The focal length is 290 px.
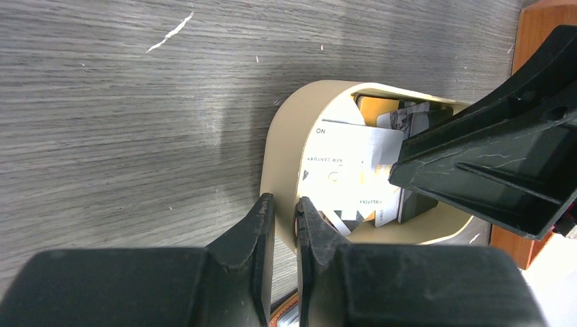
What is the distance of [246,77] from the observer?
147 millimetres

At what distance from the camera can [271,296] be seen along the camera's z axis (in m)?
0.204

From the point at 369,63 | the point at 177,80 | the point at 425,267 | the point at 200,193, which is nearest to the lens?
the point at 425,267

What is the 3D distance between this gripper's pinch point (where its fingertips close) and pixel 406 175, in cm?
7.4

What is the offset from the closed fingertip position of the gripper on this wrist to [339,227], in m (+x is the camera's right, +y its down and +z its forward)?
(0.036, 0.023, 0.044)

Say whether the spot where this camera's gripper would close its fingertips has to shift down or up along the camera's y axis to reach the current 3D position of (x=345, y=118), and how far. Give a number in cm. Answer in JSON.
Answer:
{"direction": "up", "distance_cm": 4.4}

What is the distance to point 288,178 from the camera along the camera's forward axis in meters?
0.135

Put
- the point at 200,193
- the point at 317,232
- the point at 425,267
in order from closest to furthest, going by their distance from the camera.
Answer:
the point at 425,267, the point at 317,232, the point at 200,193

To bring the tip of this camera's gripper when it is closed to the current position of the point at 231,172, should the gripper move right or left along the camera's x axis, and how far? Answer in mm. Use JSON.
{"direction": "left", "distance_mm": 28}

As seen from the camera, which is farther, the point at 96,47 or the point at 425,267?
the point at 96,47

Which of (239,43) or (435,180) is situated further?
(435,180)

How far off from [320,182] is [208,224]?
66 mm

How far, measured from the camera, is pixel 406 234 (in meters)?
0.222

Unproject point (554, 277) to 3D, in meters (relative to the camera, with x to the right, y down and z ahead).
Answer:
(0.488, 0.206, 0.535)

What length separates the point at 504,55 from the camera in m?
0.300

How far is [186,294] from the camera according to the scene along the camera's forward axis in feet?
0.107

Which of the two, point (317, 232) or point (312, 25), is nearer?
point (317, 232)

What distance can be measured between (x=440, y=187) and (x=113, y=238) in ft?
0.561

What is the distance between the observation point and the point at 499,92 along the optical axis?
0.171 meters

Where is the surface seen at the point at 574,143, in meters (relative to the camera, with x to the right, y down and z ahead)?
(0.137, -0.011, 0.139)

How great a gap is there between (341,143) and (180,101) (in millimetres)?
88

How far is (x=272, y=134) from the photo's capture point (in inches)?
5.93

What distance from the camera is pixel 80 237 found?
125mm

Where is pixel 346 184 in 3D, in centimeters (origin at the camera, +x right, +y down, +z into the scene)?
(3.6, 1.1, 18.0)

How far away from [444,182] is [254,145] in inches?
4.28

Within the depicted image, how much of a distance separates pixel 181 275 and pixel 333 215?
160 millimetres

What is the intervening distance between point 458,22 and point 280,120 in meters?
0.193
